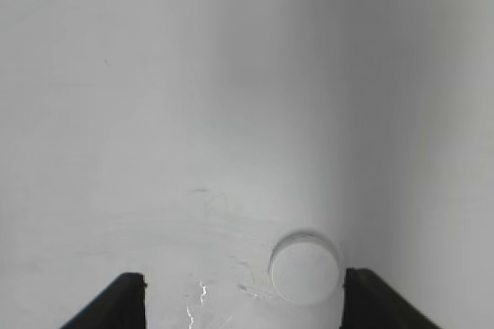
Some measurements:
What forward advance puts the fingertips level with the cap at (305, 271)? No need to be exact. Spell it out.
one hundred twenty millimetres

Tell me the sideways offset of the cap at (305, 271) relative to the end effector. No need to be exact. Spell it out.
right thirty-six millimetres

